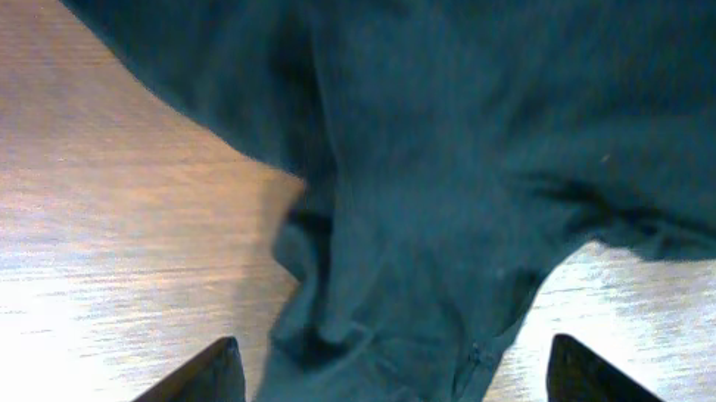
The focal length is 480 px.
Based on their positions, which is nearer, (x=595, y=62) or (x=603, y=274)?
(x=595, y=62)

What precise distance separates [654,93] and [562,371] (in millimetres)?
124

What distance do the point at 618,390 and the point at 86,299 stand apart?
15.9 centimetres

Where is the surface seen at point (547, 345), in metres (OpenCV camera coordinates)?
(0.076, 0.058, 0.186)

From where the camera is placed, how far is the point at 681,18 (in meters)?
0.155

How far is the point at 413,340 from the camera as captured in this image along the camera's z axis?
0.582 ft

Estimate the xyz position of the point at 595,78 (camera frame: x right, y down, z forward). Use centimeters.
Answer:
(8.2, -4.2, 15.8)

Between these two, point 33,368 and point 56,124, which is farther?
point 33,368

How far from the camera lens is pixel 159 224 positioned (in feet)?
0.521

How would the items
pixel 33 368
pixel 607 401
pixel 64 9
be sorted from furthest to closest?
pixel 33 368 > pixel 64 9 > pixel 607 401

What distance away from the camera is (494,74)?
0.154 meters

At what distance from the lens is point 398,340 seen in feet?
0.579

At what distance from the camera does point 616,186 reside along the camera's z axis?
0.170 meters

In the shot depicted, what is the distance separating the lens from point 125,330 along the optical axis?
0.168 meters

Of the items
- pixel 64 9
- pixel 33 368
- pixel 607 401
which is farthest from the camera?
pixel 33 368

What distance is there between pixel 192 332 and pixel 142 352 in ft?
0.060

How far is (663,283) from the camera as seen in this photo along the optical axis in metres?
0.184

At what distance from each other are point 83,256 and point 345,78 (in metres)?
0.101

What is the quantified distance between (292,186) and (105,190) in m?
0.057

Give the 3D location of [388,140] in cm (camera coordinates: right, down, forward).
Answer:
(1.0, -1.9, 15.3)

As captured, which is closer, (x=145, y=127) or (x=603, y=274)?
(x=145, y=127)

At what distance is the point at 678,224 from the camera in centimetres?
17.6

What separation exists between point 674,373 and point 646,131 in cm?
11.0
